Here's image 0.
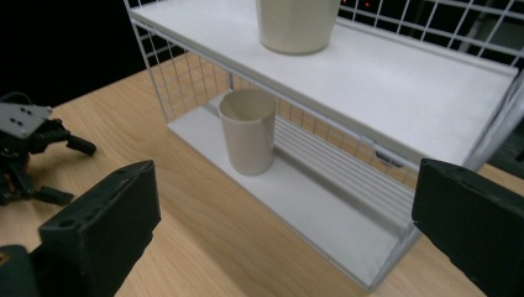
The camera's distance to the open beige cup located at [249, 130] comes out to 31.8 cm.
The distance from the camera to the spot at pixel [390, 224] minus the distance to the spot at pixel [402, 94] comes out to 12.0 cm.
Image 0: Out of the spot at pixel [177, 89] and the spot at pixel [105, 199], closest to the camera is the spot at pixel [105, 199].
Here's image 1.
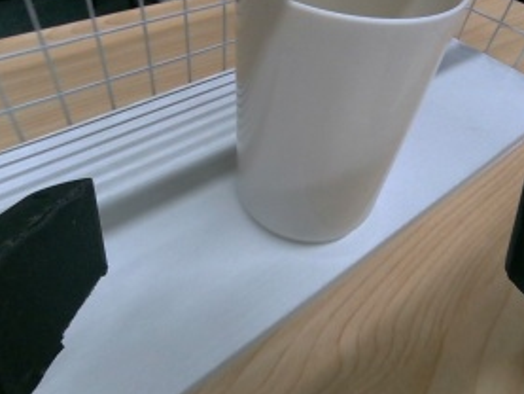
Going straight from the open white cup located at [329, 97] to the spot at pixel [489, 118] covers 18.5 cm.
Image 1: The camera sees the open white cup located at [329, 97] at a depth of 12.1 cm.
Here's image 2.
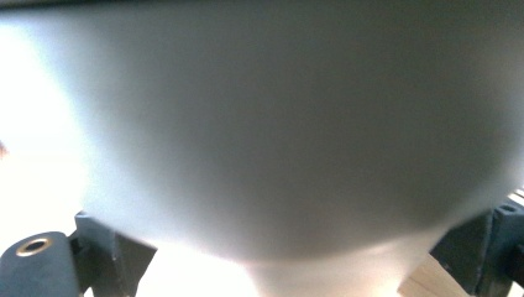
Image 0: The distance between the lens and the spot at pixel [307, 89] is 21.3 cm.
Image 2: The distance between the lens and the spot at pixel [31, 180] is 20.7 cm.
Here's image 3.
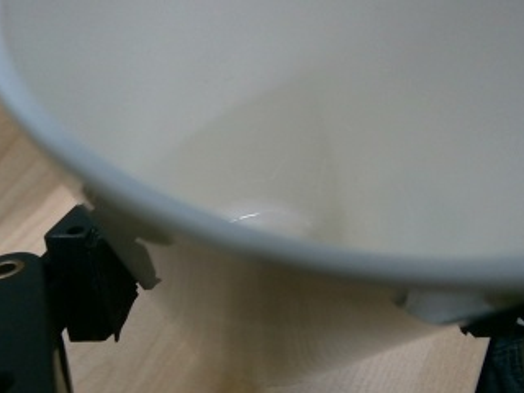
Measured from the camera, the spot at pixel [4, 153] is 18.6 cm away.
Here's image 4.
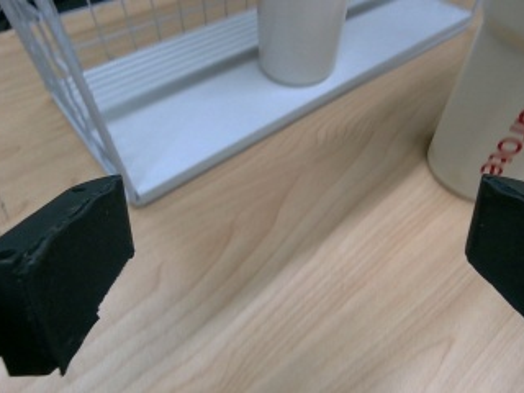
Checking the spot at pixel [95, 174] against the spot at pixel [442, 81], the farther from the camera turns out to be the spot at pixel [442, 81].
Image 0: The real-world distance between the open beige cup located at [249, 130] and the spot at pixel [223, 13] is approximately 14.5 cm.
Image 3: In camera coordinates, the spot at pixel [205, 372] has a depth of 14.2 cm.
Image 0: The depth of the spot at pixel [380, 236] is 31.9 cm.
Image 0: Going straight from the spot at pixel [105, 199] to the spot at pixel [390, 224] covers 34.0 cm.
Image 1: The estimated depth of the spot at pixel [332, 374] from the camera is 15.8 cm.
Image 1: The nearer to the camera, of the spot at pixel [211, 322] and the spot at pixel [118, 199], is the spot at pixel [211, 322].
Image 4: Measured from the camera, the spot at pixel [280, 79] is 28.9 cm away.
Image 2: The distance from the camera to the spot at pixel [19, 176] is 21.1 cm.
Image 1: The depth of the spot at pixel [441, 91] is 27.3 cm.
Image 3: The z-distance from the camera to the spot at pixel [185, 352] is 14.5 cm.
